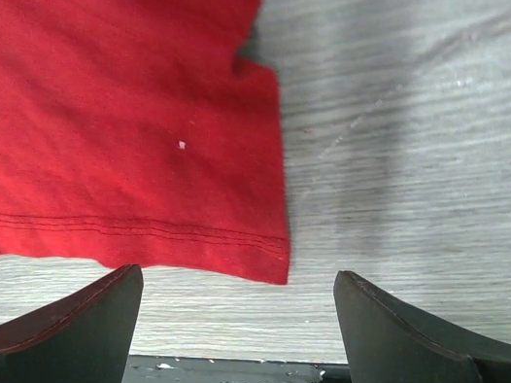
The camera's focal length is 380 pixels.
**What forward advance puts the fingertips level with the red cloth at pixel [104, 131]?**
5.0 centimetres

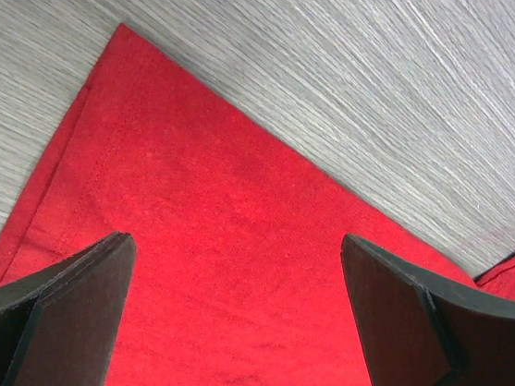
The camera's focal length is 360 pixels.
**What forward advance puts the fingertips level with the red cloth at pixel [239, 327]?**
1.9 centimetres

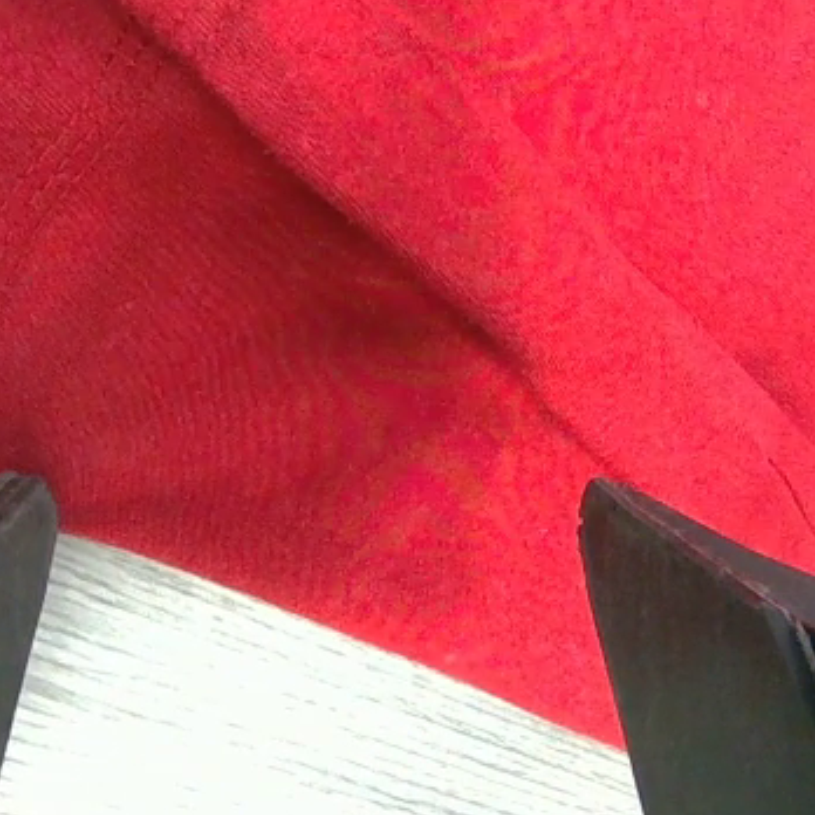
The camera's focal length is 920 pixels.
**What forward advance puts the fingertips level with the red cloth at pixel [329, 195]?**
2.8 centimetres

